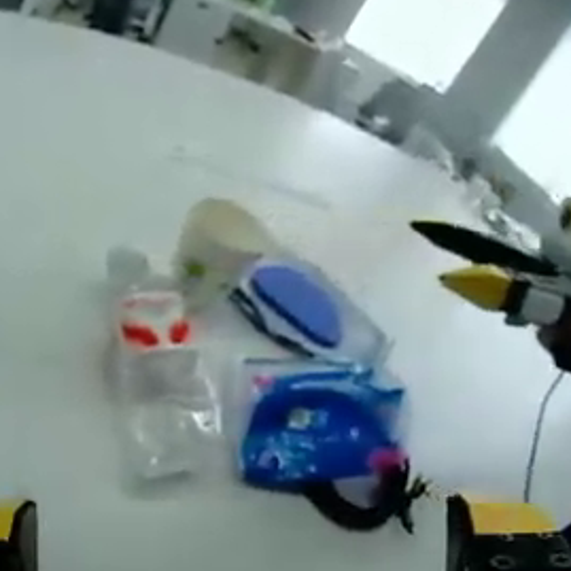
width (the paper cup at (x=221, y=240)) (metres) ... 0.08
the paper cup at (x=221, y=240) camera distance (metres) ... 0.33
